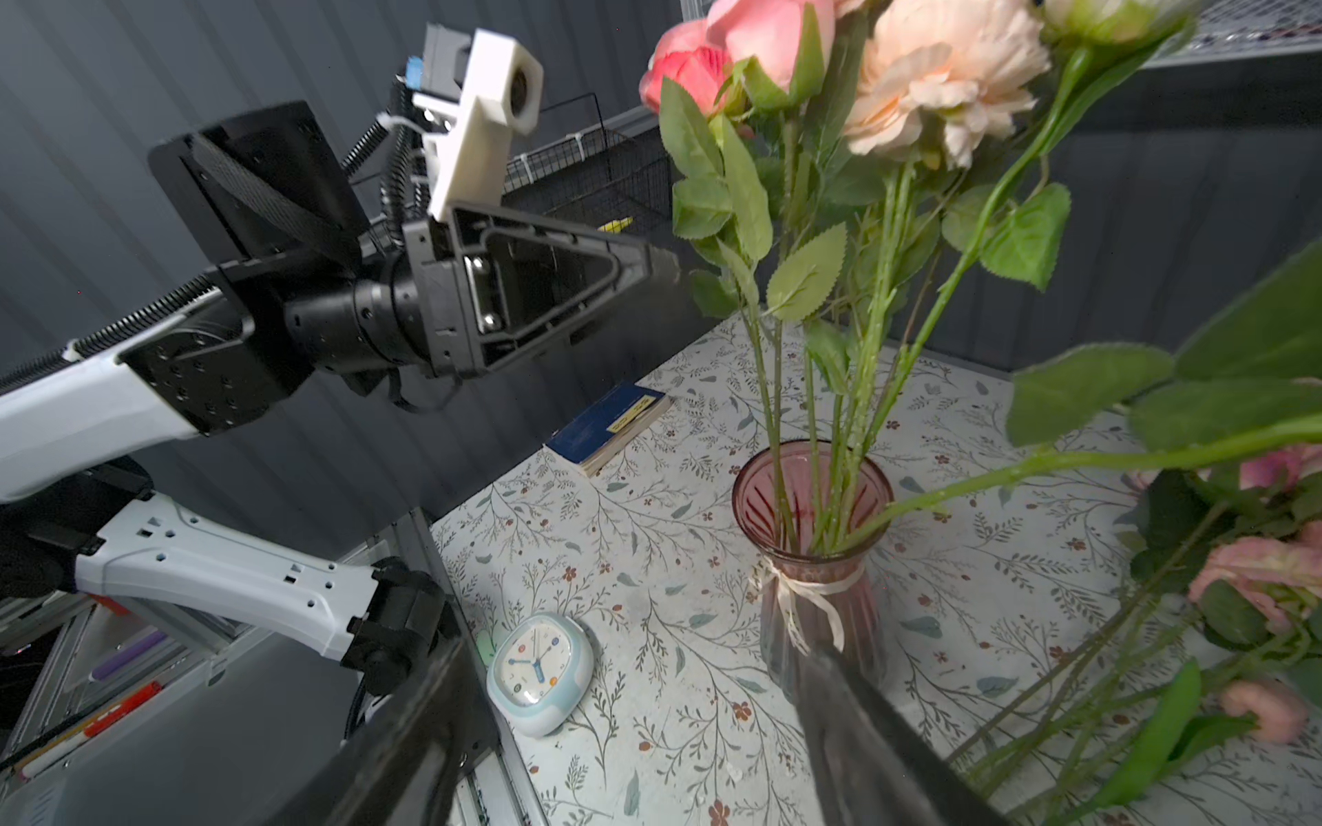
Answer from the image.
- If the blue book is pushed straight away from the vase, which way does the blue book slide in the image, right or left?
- left
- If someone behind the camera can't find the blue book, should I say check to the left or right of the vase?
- left
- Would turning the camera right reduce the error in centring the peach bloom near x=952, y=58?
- yes
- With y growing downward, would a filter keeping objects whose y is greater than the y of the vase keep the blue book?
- no
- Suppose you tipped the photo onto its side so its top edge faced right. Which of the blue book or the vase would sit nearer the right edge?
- the blue book
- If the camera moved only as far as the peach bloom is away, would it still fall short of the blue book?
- yes
